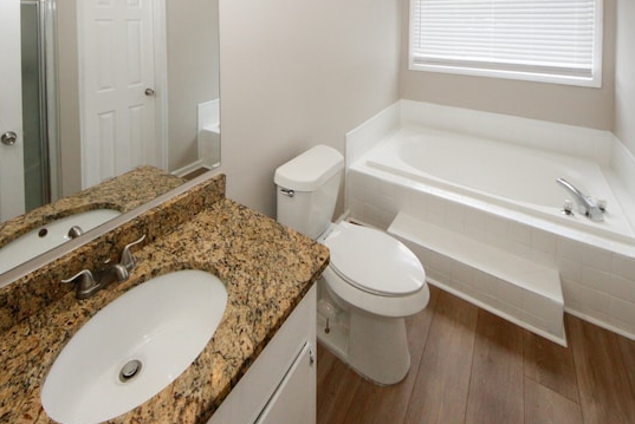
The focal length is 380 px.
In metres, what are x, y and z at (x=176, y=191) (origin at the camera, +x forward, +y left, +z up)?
(1.25, 0.47, 0.07)

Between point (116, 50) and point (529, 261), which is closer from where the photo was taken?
point (116, 50)

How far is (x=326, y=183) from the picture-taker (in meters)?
1.77

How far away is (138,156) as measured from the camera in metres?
1.11

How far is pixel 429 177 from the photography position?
2.48 meters

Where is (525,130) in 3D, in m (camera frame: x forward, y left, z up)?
(2.93, -1.59, 0.63)

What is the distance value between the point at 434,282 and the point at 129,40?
1962 mm

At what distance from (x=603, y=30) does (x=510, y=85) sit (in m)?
0.62

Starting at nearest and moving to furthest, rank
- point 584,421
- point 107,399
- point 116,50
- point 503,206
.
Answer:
point 107,399
point 116,50
point 584,421
point 503,206

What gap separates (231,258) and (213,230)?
18 centimetres

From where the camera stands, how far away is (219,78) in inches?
55.0

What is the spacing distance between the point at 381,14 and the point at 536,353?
239 cm

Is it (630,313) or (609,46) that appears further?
(609,46)

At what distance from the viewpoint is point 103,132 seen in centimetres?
99

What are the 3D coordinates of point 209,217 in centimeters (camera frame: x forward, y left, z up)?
(126, 36, -2)

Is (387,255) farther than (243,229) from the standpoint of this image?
Yes

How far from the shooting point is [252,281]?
3.12 ft

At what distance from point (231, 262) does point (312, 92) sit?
4.33ft

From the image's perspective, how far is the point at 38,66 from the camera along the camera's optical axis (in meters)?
0.79

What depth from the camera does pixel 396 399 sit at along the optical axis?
1590 mm

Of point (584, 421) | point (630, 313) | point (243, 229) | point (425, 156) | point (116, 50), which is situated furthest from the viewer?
point (425, 156)

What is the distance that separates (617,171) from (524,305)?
1.29 metres

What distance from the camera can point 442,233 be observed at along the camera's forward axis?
2.36 m
